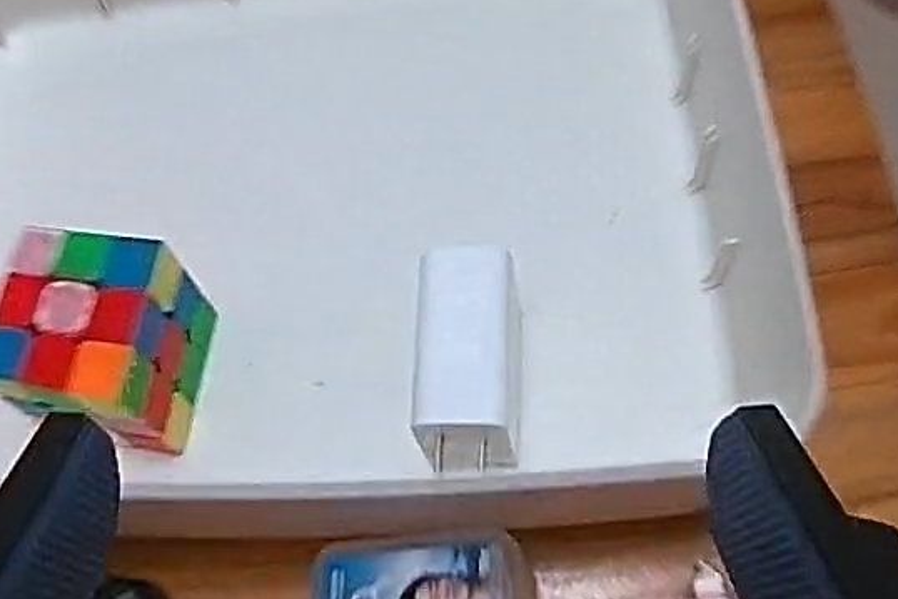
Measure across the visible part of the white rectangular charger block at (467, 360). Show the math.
Actual size ≈ 2.8 cm
Endpoints: (416, 360), (518, 360)
Apparent size = 518 − 416 = 102 px
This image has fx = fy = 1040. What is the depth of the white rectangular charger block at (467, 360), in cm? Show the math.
Depth = focal length × actual size / apparent size = 1040 × 2.8 / 102 = 28.5 cm
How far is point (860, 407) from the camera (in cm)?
30.3
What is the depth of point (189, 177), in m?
0.38
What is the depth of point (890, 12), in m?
1.14
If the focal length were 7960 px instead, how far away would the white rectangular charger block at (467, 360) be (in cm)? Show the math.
Depth = focal length × actual size / apparent size = 7960 × 2.8 / 102 = 218.5 cm
